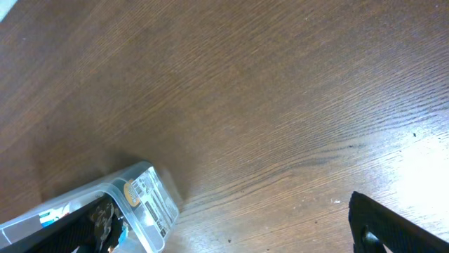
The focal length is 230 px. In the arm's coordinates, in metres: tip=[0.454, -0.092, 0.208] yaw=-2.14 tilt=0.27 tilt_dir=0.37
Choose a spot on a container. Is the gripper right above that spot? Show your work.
Container: at (133, 185)
Where the gripper would land: (260, 110)
Error right in the image ~ -0.152 m
Error up in the image ~ -0.093 m
Image right, in the arm's axes = (cos(yaw), sin(yaw)) = (cos(-2.14), sin(-2.14)) = (-0.539, -0.842)
Image up, in the arm's axes = (-sin(yaw), cos(yaw)) = (0.842, -0.539)
Move = error right * image right + error up * image up = -0.152 * (-0.539, -0.842) + (-0.093) * (0.842, -0.539) = (0.004, 0.178) m
Target = tip + move = (0.454, -0.092) + (0.004, 0.178) = (0.458, 0.086) m
Distance to move = sqrt(0.004**2 + 0.178**2) = 0.178 m
Lined up (within 0.02 m)? 0.178 >= 0.02, so no
